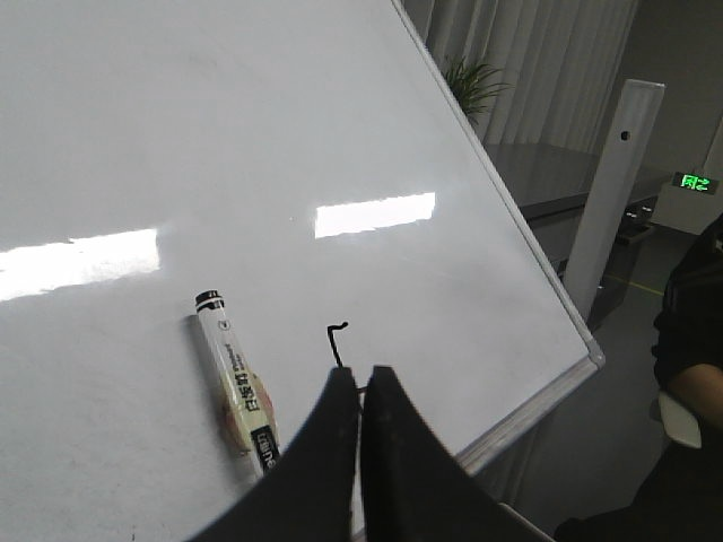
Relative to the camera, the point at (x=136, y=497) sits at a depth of 258 millimeters.
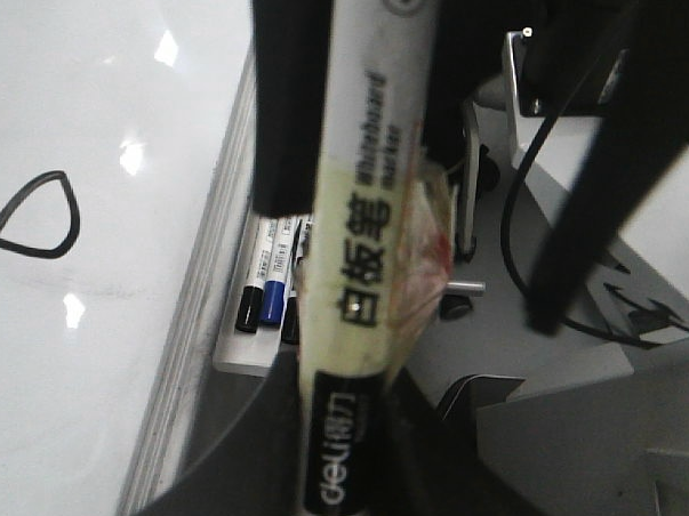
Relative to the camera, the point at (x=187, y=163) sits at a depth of 258 millimeters.
